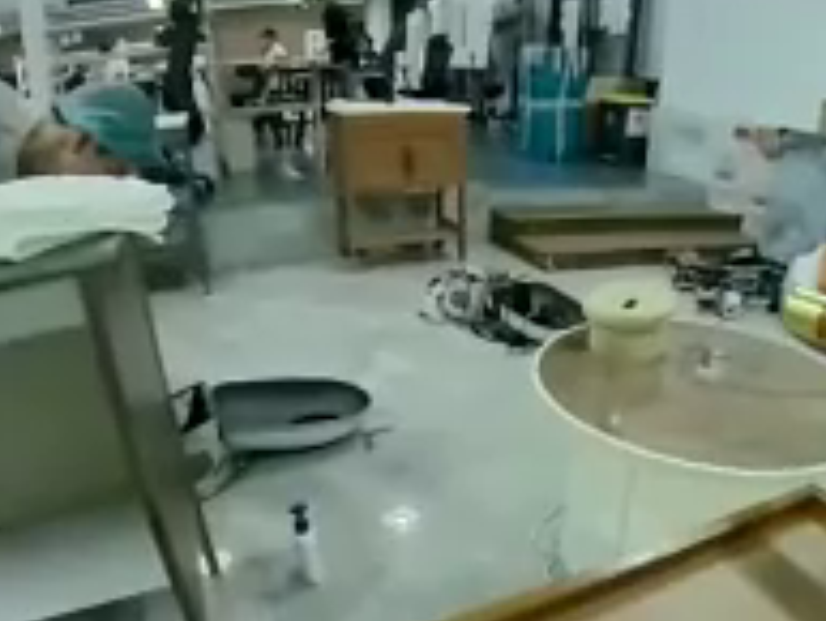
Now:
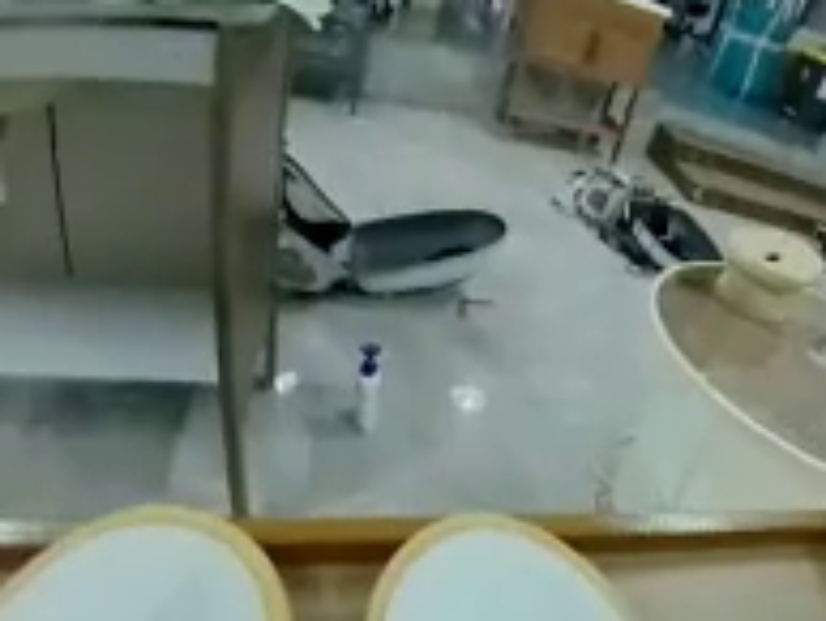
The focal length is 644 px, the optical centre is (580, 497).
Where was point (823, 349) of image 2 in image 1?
[709, 361]
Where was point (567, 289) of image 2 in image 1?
[458, 391]
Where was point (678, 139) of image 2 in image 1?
[514, 218]
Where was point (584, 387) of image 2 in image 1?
[506, 476]
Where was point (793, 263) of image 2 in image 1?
[650, 300]
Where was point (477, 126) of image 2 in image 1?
[327, 268]
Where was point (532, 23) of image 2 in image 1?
[347, 157]
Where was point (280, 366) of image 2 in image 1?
[218, 551]
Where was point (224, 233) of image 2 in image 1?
[135, 449]
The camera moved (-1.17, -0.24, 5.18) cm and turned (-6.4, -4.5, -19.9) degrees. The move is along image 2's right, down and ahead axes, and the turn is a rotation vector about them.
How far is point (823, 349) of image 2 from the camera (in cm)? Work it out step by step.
Same point in image 1: (709, 361)
Lens distortion: too large to triangulate
Estimated depth ≈ 119.2 cm
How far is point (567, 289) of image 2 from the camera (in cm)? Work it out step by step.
Same point in image 1: (458, 391)
Lens distortion: small
With the camera's turn undone = (458, 391) rotated by (6.4, 4.5, 19.9) degrees = (563, 291)
Disparity in x = 563 - 567 = -4 px, too small to triangulate
Estimated depth ≈ 185.3 cm
